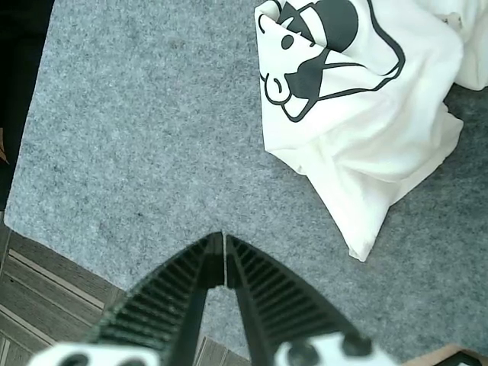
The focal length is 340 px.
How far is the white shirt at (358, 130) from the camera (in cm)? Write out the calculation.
Physical span ≈ 13.2 cm
Edge pixels: (263, 130), (460, 130)
Apparent span = 460 - 263 = 197 px
Distance = focal length * physical span / apparent span = 340 * 13.2 / 197 = 22.8 cm
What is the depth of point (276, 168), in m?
0.282
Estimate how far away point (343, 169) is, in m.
0.237
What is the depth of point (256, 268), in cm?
11.1
